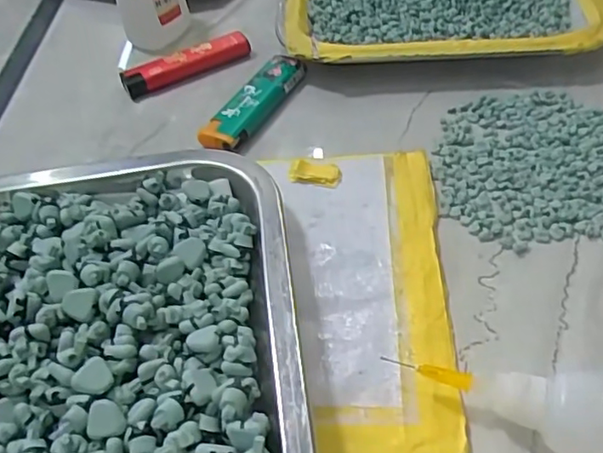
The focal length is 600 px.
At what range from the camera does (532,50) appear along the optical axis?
1.057ft

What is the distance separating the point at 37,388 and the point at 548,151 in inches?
9.54

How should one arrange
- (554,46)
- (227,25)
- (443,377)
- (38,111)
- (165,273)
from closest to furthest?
(443,377)
(165,273)
(554,46)
(38,111)
(227,25)

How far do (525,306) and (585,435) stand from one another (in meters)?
0.06

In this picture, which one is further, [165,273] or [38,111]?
[38,111]

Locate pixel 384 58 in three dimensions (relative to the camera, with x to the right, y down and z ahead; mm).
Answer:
(46, -92, 330)

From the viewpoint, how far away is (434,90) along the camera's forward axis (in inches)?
13.22

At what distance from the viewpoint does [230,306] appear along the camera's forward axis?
0.22m

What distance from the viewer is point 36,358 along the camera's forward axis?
20.7 cm

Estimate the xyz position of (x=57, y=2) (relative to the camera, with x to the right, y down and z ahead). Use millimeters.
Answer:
(-183, -168, 452)

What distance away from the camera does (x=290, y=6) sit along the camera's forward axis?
0.38 meters

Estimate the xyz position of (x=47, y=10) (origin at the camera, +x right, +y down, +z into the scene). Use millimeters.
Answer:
(-185, -156, 436)

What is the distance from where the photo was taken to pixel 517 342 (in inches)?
8.88

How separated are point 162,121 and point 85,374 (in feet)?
0.58

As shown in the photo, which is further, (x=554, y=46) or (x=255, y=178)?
(x=554, y=46)

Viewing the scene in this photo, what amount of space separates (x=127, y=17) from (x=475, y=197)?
25.1cm

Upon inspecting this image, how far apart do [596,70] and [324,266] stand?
0.670 feet

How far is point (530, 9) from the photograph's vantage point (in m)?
0.37

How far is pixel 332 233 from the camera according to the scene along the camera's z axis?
0.865 ft

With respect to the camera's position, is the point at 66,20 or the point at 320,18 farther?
the point at 66,20

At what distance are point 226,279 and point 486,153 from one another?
0.478ft

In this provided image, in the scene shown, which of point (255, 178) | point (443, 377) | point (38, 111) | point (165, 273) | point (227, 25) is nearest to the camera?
point (443, 377)

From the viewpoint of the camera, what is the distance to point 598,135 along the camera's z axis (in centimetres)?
29.5
